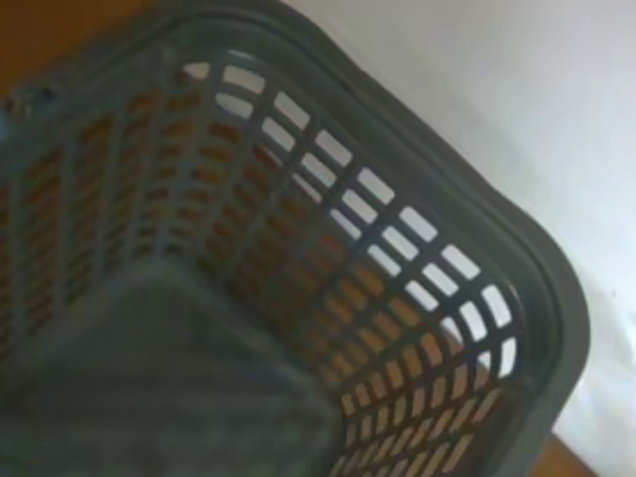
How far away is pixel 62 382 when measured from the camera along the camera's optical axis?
0.536 m

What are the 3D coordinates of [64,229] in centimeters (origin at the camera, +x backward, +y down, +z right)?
(-45.1, -0.5, -15.2)

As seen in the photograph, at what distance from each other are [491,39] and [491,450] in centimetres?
30.9

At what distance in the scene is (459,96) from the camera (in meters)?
0.579

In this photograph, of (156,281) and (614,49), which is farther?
(156,281)

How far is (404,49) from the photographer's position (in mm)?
587

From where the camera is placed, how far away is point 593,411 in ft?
2.214

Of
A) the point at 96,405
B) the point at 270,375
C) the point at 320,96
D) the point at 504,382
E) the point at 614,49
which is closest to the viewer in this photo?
the point at 504,382

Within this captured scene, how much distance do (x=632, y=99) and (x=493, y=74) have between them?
0.103 m

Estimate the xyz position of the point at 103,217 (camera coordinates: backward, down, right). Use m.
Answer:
(-0.491, -0.013, -0.140)

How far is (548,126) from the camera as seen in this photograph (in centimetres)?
54.7

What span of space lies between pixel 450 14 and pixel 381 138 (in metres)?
0.161

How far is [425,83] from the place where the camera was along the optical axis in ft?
1.943

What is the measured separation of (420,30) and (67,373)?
0.366 metres

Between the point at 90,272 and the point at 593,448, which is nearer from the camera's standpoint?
the point at 90,272

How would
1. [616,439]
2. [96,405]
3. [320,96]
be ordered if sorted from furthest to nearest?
[616,439] > [96,405] > [320,96]

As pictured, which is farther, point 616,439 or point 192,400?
point 616,439

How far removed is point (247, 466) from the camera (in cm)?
55.5

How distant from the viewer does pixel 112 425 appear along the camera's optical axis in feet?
1.752

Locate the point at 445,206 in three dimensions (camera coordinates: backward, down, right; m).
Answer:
(-0.437, -0.018, 0.075)

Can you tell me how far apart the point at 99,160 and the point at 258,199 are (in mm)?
127

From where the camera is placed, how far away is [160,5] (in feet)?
1.350

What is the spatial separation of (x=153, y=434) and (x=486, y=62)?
36.7cm
